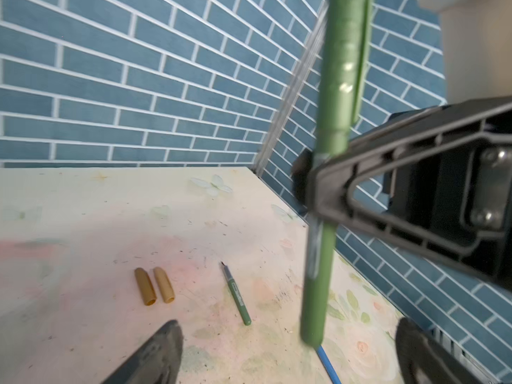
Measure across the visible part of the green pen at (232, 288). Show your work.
True span: about 11.7 cm
Opposite edges: (222, 262), (248, 324)
Span in pixels = sqrt((248 - 222)^2 + (324 - 262)^2) = 67 px
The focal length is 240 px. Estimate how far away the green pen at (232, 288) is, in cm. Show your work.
Depth = focal length * true span / span in pixels = 240 * 11.7 / 67 = 41.9 cm
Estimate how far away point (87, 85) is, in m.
0.420
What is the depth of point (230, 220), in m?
0.577
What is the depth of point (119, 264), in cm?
36.5
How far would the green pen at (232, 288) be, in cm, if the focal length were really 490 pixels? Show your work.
Depth = focal length * true span / span in pixels = 490 * 11.7 / 67 = 85.6 cm
